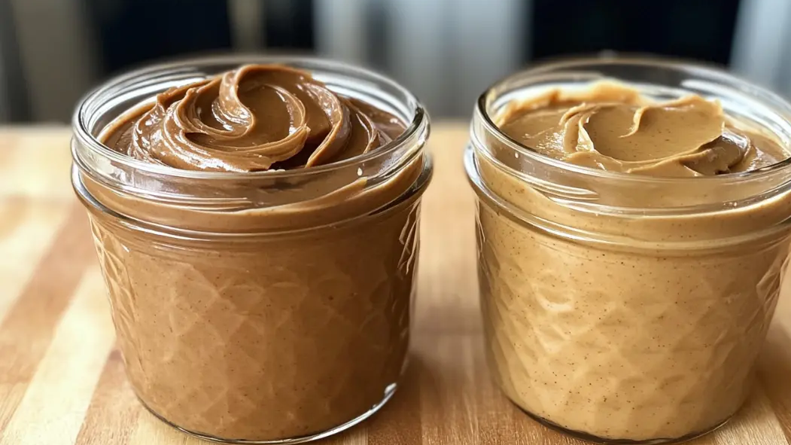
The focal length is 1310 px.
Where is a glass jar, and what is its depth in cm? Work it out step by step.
Pixel: (257, 268)
Edges: (110, 80), (373, 412)
Span in pixels = √((373 − 110)² + (412 − 80)²) = 424 px
Real span ≈ 8.2 cm
Depth = focal length × real span ÷ span in pixels = 1310 × 8.2 ÷ 424 = 25.3 cm
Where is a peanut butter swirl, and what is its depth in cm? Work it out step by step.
Pixel: (250, 124)
Edges: (101, 138), (399, 121)
Span in pixels = √((399 − 101)² + (138 − 121)²) = 298 px
Real span ≈ 5.9 cm
Depth = focal length × real span ÷ span in pixels = 1310 × 5.9 ÷ 298 = 25.9 cm
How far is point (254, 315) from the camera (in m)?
0.249
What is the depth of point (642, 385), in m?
0.259
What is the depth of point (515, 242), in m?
0.259
